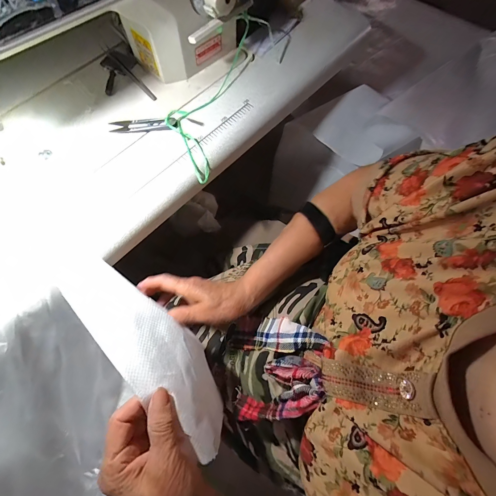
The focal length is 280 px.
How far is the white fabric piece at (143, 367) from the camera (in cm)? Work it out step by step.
Edge pixels: (62, 258), (221, 423)
Physical span ~ 23.8 cm
Span in the image = sqrt((221 - 62)**2 + (423 - 258)**2) = 229 px
Depth = focal length * physical span / span in the image = 280 * 23.8 / 229 = 29.1 cm
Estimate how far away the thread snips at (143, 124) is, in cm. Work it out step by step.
Edge pixels: (110, 130), (177, 125)
Physical span ~ 9.9 cm
Span in the image = sqrt((177 - 110)**2 + (130 - 125)**2) = 67 px
Depth = focal length * physical span / span in the image = 280 * 9.9 / 67 = 41.4 cm
